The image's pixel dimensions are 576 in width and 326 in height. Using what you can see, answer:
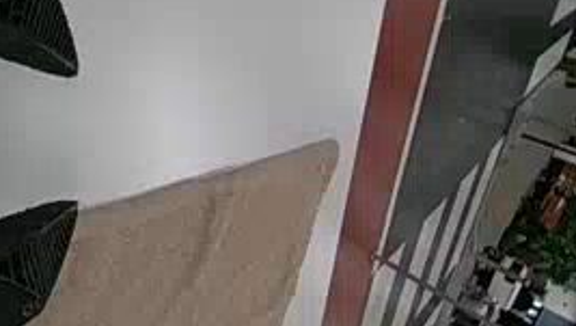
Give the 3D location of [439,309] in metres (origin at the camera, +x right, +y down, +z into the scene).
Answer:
(2.431, 2.385, 8.007)

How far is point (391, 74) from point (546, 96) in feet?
20.118

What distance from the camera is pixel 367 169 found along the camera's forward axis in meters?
2.939

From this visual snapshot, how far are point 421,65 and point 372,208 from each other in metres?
1.013

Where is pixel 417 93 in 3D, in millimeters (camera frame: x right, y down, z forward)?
(829, -451, 3105)

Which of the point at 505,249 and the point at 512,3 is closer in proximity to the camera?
the point at 512,3

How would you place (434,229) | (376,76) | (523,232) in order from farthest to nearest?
1. (523,232)
2. (434,229)
3. (376,76)

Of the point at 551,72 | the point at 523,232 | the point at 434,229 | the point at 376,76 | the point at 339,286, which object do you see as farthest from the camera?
the point at 523,232

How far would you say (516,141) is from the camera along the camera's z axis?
6836mm

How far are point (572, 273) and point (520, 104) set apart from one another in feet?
16.341

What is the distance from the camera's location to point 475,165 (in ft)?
18.659

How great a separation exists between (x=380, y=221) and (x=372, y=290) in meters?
0.912

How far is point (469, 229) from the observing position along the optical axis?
700.0cm

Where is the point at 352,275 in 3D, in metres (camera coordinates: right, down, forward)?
(0.468, 0.830, 3.581)

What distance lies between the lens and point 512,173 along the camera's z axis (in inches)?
321.24

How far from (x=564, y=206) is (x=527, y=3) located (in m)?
8.359

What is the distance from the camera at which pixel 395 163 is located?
3.320 meters

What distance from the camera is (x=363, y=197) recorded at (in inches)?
120.83

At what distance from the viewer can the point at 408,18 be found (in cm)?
252.7

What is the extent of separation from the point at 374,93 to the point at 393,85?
239 millimetres

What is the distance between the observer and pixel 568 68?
7800 mm

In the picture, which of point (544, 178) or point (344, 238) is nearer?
point (344, 238)

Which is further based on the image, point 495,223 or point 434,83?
point 495,223
